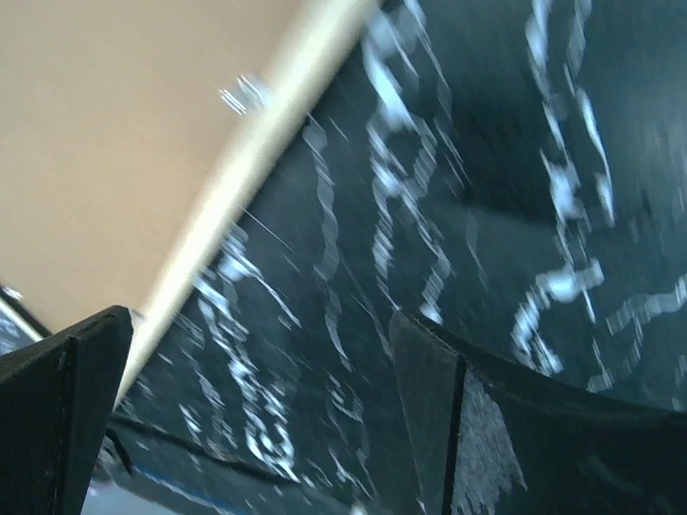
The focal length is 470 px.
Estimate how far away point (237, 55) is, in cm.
19.2
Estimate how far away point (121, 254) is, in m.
0.301
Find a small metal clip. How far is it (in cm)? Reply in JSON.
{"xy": [248, 96], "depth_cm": 19.8}
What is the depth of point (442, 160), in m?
0.181
